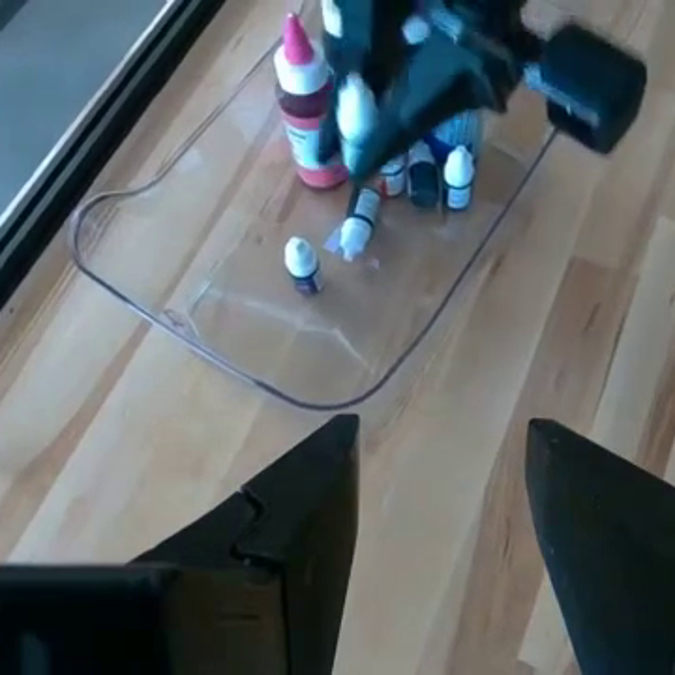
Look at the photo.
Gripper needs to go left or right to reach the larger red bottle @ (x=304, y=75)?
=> Left
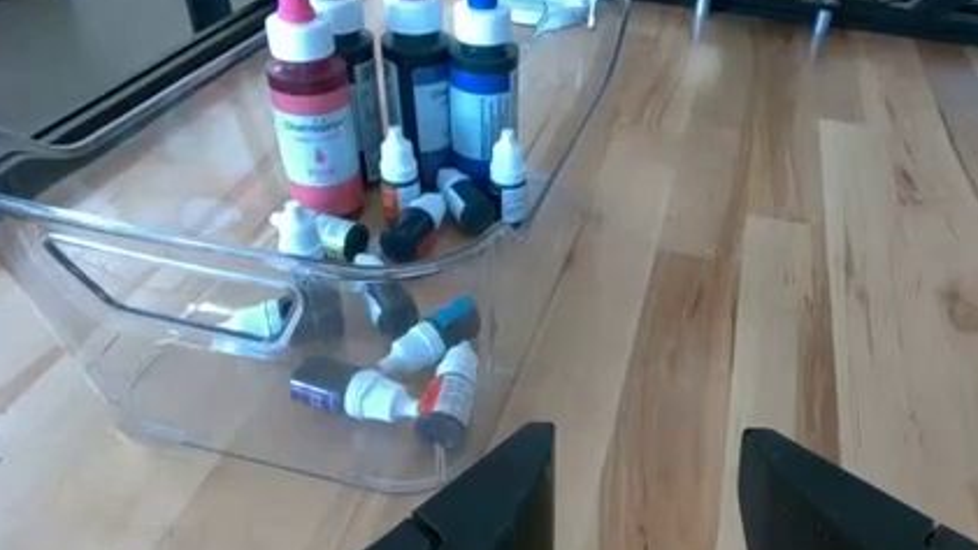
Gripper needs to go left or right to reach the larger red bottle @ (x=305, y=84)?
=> Left
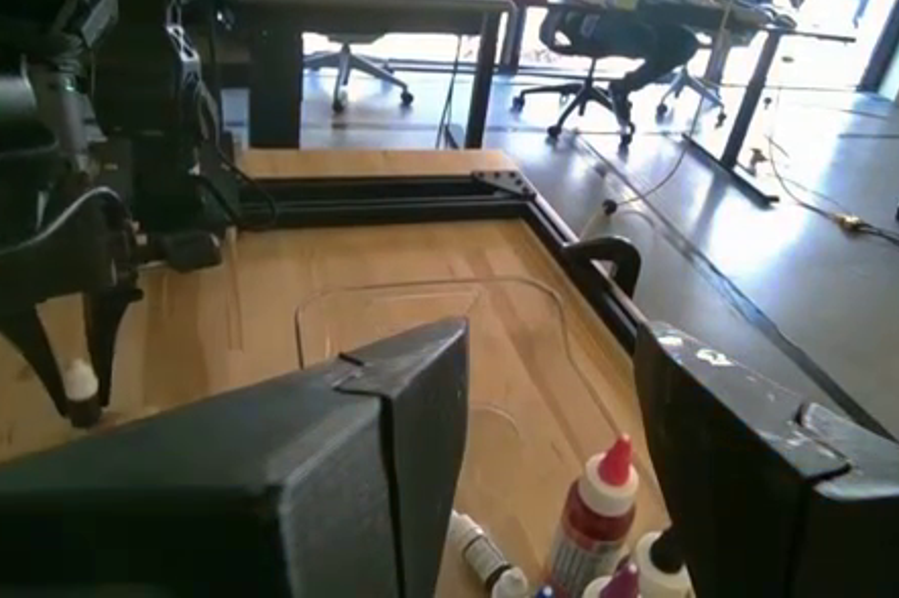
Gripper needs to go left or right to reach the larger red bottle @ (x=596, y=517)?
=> Right
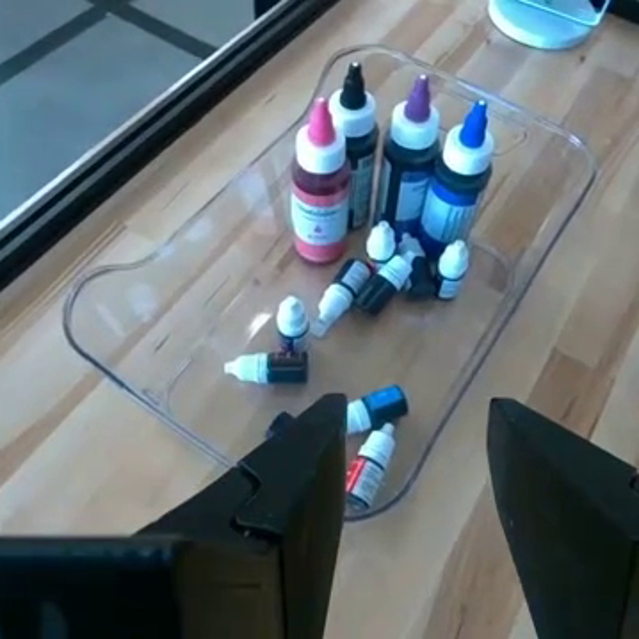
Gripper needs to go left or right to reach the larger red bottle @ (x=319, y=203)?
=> Left
